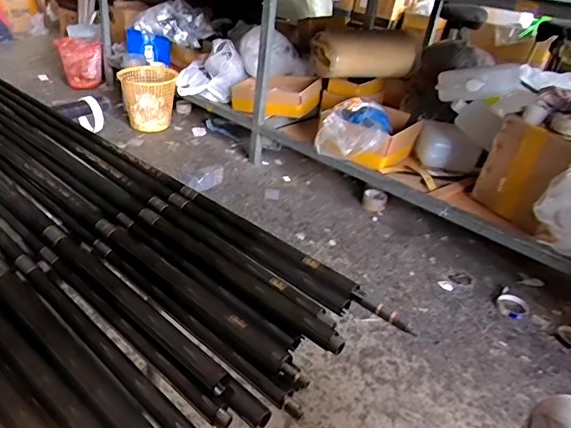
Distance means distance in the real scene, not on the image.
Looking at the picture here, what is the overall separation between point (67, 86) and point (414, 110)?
1807 millimetres

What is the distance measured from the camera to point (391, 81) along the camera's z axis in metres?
1.977

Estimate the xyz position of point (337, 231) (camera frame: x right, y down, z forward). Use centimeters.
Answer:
(16.9, 5.7, 159.8)

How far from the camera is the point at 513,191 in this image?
1.544m

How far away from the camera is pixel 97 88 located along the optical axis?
238.6cm

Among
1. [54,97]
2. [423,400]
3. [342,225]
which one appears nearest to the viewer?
[423,400]

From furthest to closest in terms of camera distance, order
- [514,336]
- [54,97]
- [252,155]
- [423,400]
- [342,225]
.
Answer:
[54,97]
[252,155]
[342,225]
[514,336]
[423,400]

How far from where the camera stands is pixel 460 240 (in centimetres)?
166.6

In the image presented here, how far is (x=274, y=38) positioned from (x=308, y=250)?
1.110 meters

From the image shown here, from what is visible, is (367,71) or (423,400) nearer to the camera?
(423,400)

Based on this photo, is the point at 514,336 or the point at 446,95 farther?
the point at 446,95

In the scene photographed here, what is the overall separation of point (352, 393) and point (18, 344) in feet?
2.772

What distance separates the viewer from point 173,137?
6.621 ft

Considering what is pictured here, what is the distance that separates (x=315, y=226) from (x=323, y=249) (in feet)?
0.558

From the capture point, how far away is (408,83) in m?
1.949

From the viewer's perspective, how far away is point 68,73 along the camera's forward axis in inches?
92.77

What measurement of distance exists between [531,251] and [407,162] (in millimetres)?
576

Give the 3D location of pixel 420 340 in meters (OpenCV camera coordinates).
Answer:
(0.331, 0.317, 1.230)

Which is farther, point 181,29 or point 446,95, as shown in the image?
point 181,29

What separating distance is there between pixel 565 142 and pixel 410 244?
0.523m

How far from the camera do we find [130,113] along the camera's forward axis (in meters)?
2.001

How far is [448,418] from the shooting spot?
1.074m

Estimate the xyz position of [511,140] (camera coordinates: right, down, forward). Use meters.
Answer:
(0.641, -0.217, 1.420)
